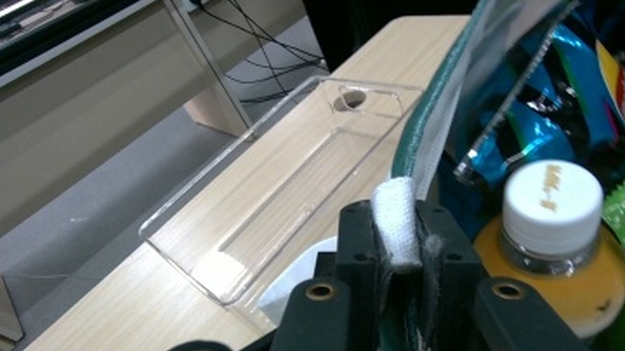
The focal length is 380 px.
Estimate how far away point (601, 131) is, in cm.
14.5
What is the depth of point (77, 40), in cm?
119.8
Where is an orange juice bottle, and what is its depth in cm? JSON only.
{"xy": [546, 244], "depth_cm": 12.6}
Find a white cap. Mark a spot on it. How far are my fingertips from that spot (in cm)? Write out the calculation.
Where the fingertips would meet: at (395, 226), depth ≈ 11.2 cm
White cap: at (554, 195), depth ≈ 12.4 cm
Forward = object depth − fingertip depth = 12.4 − 11.2 = 1.2 cm
Right of the fingertips ≈ 5.4 cm
Down from the fingertips ≈ -0.9 cm
Total distance = √(forward² + right² + down²) = √(1.2² + 5.4² + (-0.9)²) = 5.6 cm
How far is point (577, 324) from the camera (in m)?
0.12
